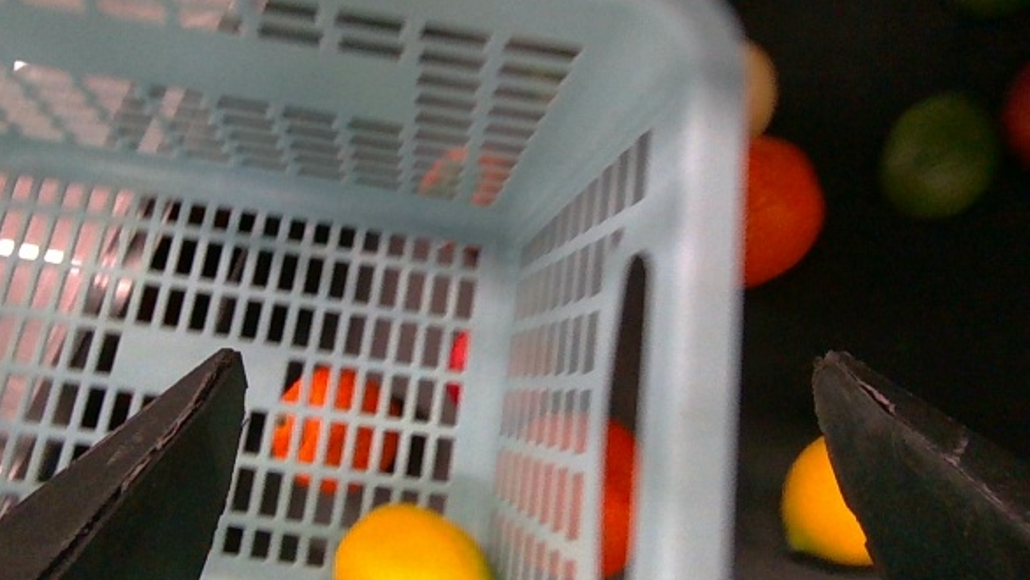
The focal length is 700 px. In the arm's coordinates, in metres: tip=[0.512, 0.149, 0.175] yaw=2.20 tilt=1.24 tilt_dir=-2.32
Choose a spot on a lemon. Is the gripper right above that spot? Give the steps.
Lemon: pixel (415, 573)
Where the gripper would land: (694, 532)
Offset right in the picture ≈ -0.137 m
Offset up in the picture ≈ 0.018 m (as if seen from straight overhead; perspective puts the point's pixel below the landing spot)
Picture right, in the arm's axes = (cos(yaw), sin(yaw)) = (cos(2.20), sin(2.20)) = (-0.589, 0.808)
Picture up, in the arm's axes = (-sin(yaw), cos(yaw)) = (-0.808, -0.589)
Move = offset right × picture right + offset up × picture up = -0.137 × (-0.589, 0.808) + 0.018 × (-0.808, -0.589) = (0.066, -0.121) m
Goal = tip + move = (0.512, 0.149) + (0.066, -0.121) = (0.578, 0.028) m
Distance to move = √(0.066² + (-0.121)²) = 0.138 m
Lined up (within 0.02 m)? 0.138 ≥ 0.02, so no
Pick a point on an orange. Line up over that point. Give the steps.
Orange: pixel (786, 208)
Where the gripper would land: (694, 532)
Offset right in the picture ≈ 0.046 m
Offset up in the picture ≈ 0.218 m
Picture right, in the arm's axes = (cos(yaw), sin(yaw)) = (cos(2.20), sin(2.20)) = (-0.589, 0.808)
Picture up, in the arm's axes = (-sin(yaw), cos(yaw)) = (-0.808, -0.589)
Move = offset right × picture right + offset up × picture up = 0.046 × (-0.589, 0.808) + 0.218 × (-0.808, -0.589) = (-0.203, -0.091) m
Goal = tip + move = (0.512, 0.149) + (-0.203, -0.091) = (0.309, 0.058) m
Distance to move = √((-0.203)² + (-0.091)²) = 0.222 m
Lined up before moving (within 0.02 m)? 0.222 ≥ 0.02, so no
